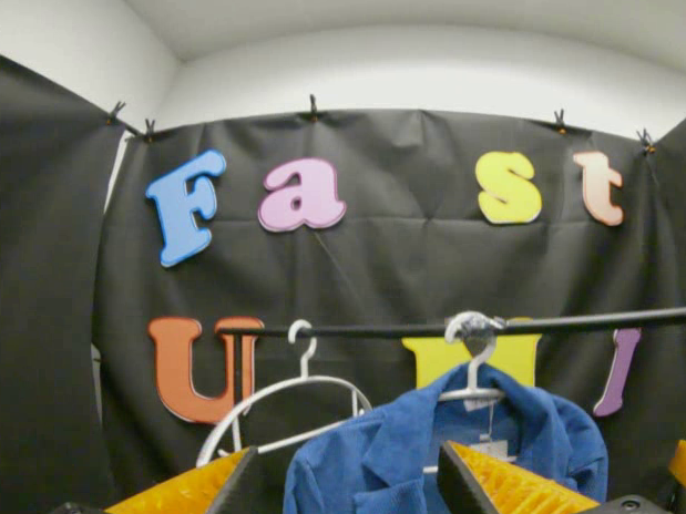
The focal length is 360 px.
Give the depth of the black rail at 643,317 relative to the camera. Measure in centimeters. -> 23.4 cm.
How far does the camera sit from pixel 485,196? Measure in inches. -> 32.0 in.
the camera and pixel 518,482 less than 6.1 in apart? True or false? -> True.
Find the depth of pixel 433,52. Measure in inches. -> 64.5 in.
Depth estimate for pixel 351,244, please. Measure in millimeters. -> 793 mm.
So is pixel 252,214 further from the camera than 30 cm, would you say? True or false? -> True.
